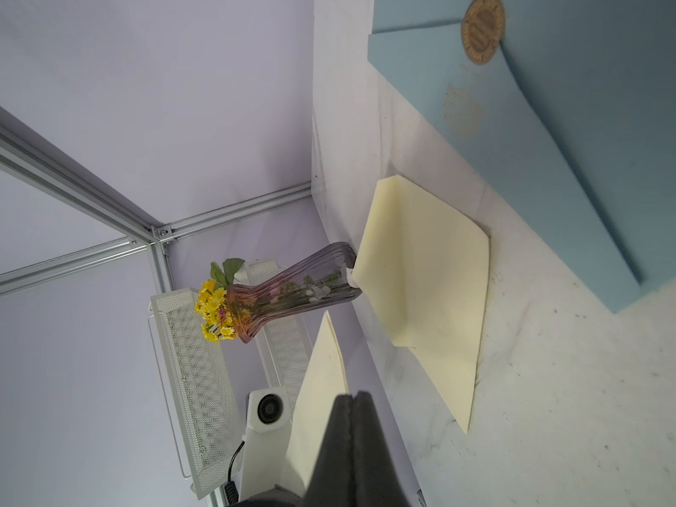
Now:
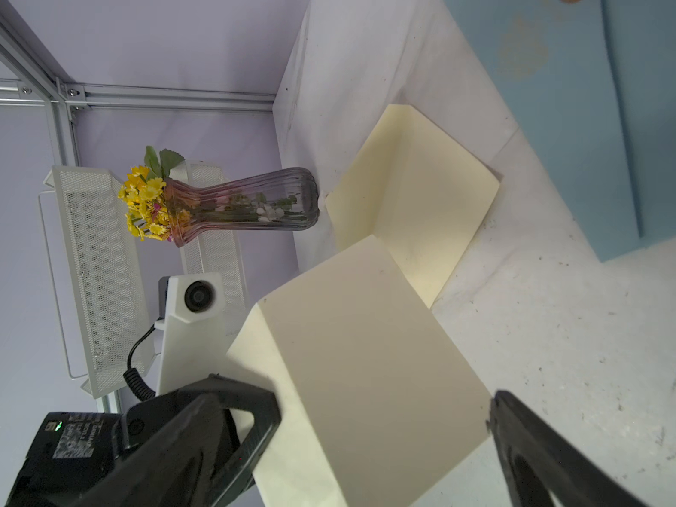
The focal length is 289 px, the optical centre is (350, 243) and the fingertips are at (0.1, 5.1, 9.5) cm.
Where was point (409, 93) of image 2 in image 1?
[396, 163]
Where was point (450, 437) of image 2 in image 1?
out of view
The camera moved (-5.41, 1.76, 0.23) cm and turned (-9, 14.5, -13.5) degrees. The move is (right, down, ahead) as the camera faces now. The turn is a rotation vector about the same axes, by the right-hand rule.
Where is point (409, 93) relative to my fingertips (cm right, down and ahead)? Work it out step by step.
Match in image 1: (396, 163)
Lens distortion: small
Corrected for the turn = (396, 163) rotated by (9, -14.5, 13.5) degrees = (347, 119)
Disparity in x = 347 - 409 = -62 px
Pixels from centre = 347 - 350 = -3 px
Depth = (focal length × move right - pixels from centre × move ahead) / disparity = (289 × (-5.41) - (-3) × 0.23) / (-62) = (-1563.49 - (-0.69)) / (-62) = -1562.8 / (-62) = 25.2 cm
Right of the camera ≈ 5.1 cm
Down from the camera ≈ -12.2 cm
Offset = (right, down, depth) - fingertips = (5.1, -12.2, 25.2) - (0.1, 5.1, 9.5) = (5.0, -17.3, 15.7) cm
Between the fingers? no
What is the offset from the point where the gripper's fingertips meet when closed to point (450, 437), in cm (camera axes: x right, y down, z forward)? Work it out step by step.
Match in image 1: out of view, so can't triangulate
Estimated depth ≈ 11.9 cm
Right of the camera ≈ 4.1 cm
Down from the camera ≈ 7.5 cm
Offset = (right, down, depth) - fingertips = (4.1, 7.5, 11.9) - (0.1, 5.1, 9.5) = (4.0, 2.4, 2.4) cm
Between the fingers? no
